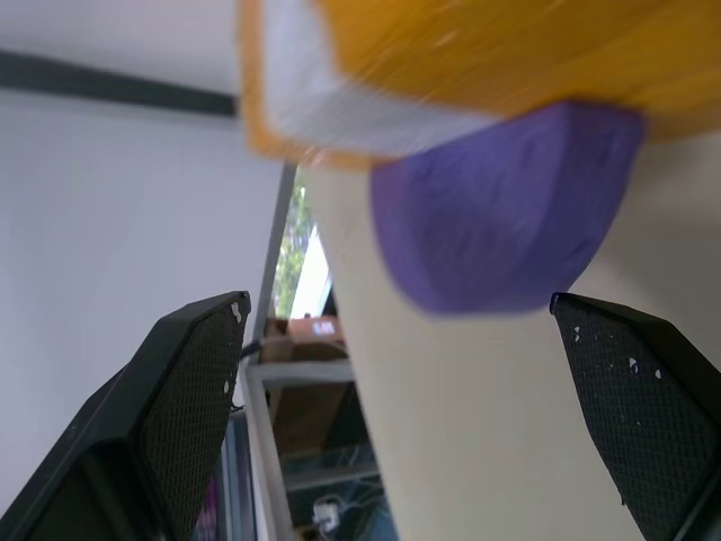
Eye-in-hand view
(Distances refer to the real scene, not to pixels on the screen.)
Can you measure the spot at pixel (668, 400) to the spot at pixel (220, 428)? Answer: 7.3 centimetres
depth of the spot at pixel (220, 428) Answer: 8.1 centimetres
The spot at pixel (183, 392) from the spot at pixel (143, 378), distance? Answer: 0.7 centimetres
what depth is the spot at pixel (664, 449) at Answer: 6.6 centimetres
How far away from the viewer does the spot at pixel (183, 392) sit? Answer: 6.8 centimetres
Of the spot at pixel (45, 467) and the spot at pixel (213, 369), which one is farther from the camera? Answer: The spot at pixel (213, 369)
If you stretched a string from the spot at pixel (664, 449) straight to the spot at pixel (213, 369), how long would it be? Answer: 7.4 centimetres
